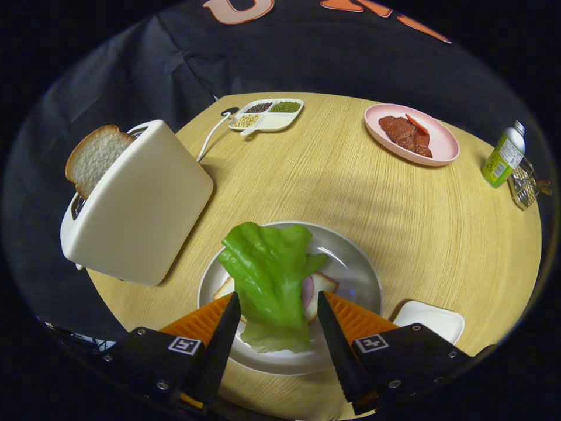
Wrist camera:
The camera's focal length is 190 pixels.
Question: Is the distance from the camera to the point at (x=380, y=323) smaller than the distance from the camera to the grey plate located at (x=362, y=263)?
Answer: yep

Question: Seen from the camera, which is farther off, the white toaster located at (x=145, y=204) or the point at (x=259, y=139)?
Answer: Between the white toaster located at (x=145, y=204) and the point at (x=259, y=139), the more distant from the lens is the point at (x=259, y=139).

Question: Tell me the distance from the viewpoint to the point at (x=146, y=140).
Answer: The distance between the camera and the point at (x=146, y=140) comes out to 0.159 metres.

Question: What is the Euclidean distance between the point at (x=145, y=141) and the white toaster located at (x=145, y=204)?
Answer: The distance separating the point at (x=145, y=141) and the white toaster located at (x=145, y=204) is roughly 0.083 metres.

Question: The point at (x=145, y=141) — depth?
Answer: From the lens, the point at (x=145, y=141) is about 0.159 metres away.

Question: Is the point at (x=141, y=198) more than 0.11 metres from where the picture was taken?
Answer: yep

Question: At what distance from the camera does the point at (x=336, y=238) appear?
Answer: In camera coordinates, the point at (x=336, y=238) has a depth of 0.197 metres.

